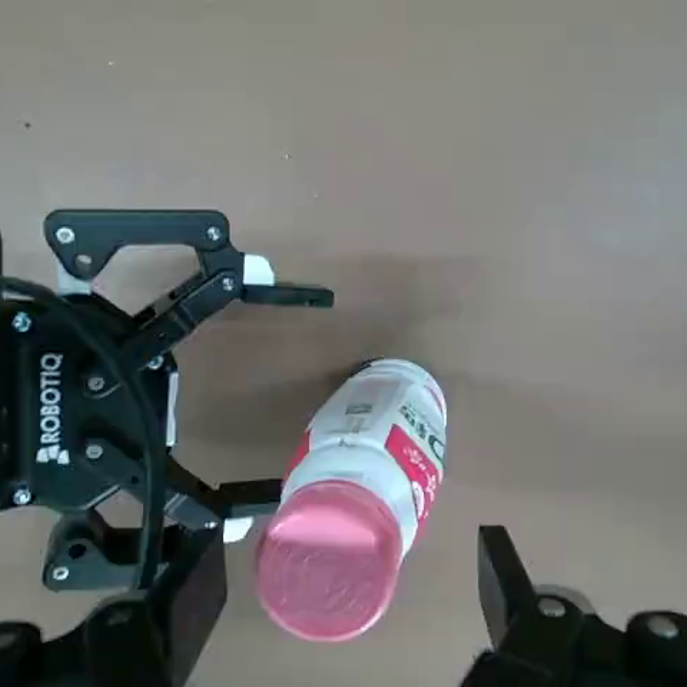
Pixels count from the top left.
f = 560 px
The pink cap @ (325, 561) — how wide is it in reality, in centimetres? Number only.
3.9
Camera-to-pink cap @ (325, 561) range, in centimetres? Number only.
14.6
